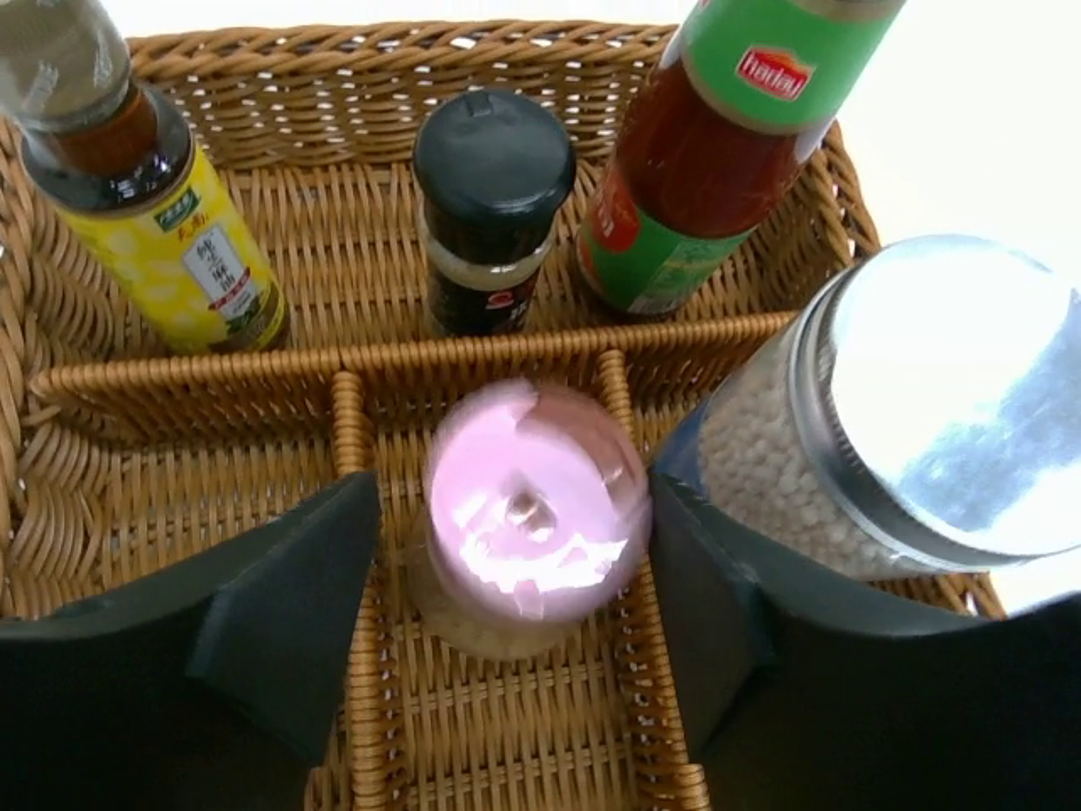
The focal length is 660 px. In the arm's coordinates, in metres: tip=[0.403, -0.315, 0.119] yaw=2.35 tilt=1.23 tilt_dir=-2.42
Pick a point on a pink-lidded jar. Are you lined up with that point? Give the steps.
Pink-lidded jar: at (531, 506)
Spot straight below the gripper: (507, 488)
Gap right in the image: about 0.003 m
Gap up in the image: about -0.008 m
Image right, in the arm's axes = (cos(yaw), sin(yaw)) = (cos(2.35), sin(2.35)) = (-0.703, 0.711)
Image up, in the arm's axes = (-sin(yaw), cos(yaw)) = (-0.711, -0.703)
Move = gap right * image right + gap up * image up = 0.003 * (-0.703, 0.711) + (-0.008) * (-0.711, -0.703) = (0.004, 0.008) m
Target = tip + move = (0.403, -0.315) + (0.004, 0.008) = (0.407, -0.307) m
Distance to move = sqrt(0.004^2 + 0.008^2) = 0.009 m
Lined up (within 0.02 m)? 0.009 < 0.02, so yes
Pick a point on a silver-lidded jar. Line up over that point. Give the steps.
Silver-lidded jar: at (921, 423)
Spot straight below the gripper: (507, 488)
Gap right in the image: about 0.061 m
Gap up in the image: about -0.001 m
Image right, in the arm's axes = (cos(yaw), sin(yaw)) = (cos(2.35), sin(2.35)) = (-0.703, 0.711)
Image up, in the arm's axes = (-sin(yaw), cos(yaw)) = (-0.711, -0.703)
Move = gap right * image right + gap up * image up = 0.061 * (-0.703, 0.711) + (-0.001) * (-0.711, -0.703) = (-0.042, 0.044) m
Target = tip + move = (0.403, -0.315) + (-0.042, 0.044) = (0.361, -0.271) m
Distance to move = sqrt((-0.042)^2 + 0.044^2) = 0.061 m
Already lined up (within 0.02 m)? 0.061 >= 0.02, so no
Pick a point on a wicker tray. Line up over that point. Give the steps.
Wicker tray: at (473, 365)
Spot straight below the gripper: (507, 488)
Gap right in the image: about -0.005 m
Gap up in the image: about 0.051 m
Image right, in the arm's axes = (cos(yaw), sin(yaw)) = (cos(2.35), sin(2.35)) = (-0.703, 0.711)
Image up, in the arm's axes = (-sin(yaw), cos(yaw)) = (-0.711, -0.703)
Move = gap right * image right + gap up * image up = -0.005 * (-0.703, 0.711) + 0.051 * (-0.711, -0.703) = (-0.033, -0.039) m
Target = tip + move = (0.403, -0.315) + (-0.033, -0.039) = (0.370, -0.354) m
Distance to move = sqrt((-0.033)^2 + (-0.039)^2) = 0.051 m
Already lined up (within 0.02 m)? 0.051 >= 0.02, so no
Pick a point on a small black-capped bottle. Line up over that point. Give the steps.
Small black-capped bottle: at (495, 171)
Spot straight below the gripper: (507, 488)
Gap right in the image: about -0.005 m
Gap up in the image: about 0.076 m
Image right, in the arm's axes = (cos(yaw), sin(yaw)) = (cos(2.35), sin(2.35)) = (-0.703, 0.711)
Image up, in the arm's axes = (-sin(yaw), cos(yaw)) = (-0.711, -0.703)
Move = gap right * image right + gap up * image up = -0.005 * (-0.703, 0.711) + 0.076 * (-0.711, -0.703) = (-0.051, -0.057) m
Target = tip + move = (0.403, -0.315) + (-0.051, -0.057) = (0.352, -0.372) m
Distance to move = sqrt((-0.051)^2 + (-0.057)^2) = 0.076 m
Already lined up (within 0.02 m)? 0.076 >= 0.02, so no
